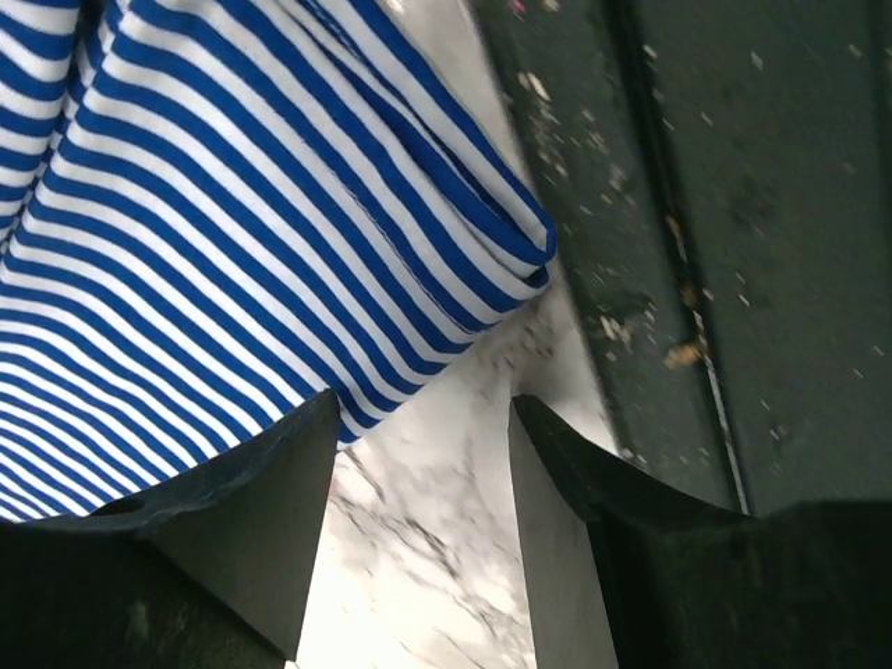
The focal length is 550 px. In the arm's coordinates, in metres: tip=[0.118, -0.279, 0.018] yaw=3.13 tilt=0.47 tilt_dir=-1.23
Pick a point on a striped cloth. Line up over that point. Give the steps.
Striped cloth: at (258, 215)
Spot straight below the gripper: (431, 395)
Gap right in the picture ≈ -0.041 m
Gap up in the picture ≈ 0.052 m
Picture right, in the arm's axes = (cos(yaw), sin(yaw)) = (cos(3.13), sin(3.13)) = (-1.000, 0.012)
Picture up, in the arm's axes = (-sin(yaw), cos(yaw)) = (-0.012, -1.000)
Move = gap right × picture right + gap up × picture up = -0.041 × (-1.000, 0.012) + 0.052 × (-0.012, -1.000) = (0.040, -0.052) m
Goal = tip + move = (0.118, -0.279) + (0.040, -0.052) = (0.158, -0.331) m
Distance to move = √(0.040² + (-0.052)²) = 0.066 m
Lined up to begin with (within 0.02 m)? 0.066 ≥ 0.02, so no
